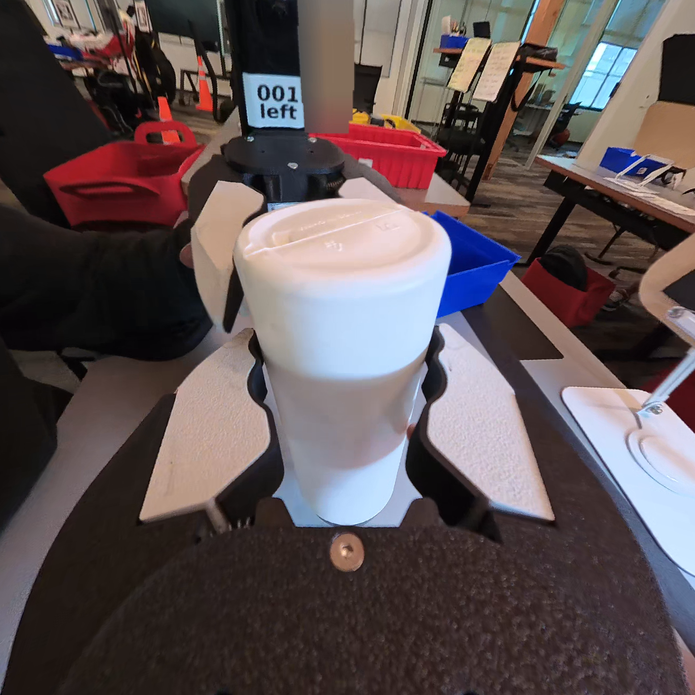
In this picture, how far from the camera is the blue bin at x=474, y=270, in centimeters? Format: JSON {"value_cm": 44.7}
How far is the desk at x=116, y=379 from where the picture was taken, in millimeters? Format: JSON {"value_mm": 352}
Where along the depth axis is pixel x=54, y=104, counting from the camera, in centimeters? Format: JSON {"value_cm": 77.7}
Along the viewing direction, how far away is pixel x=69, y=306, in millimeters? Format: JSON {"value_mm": 303}
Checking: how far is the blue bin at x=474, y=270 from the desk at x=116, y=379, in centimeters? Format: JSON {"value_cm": 50.7}
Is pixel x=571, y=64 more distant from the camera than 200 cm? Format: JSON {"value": true}
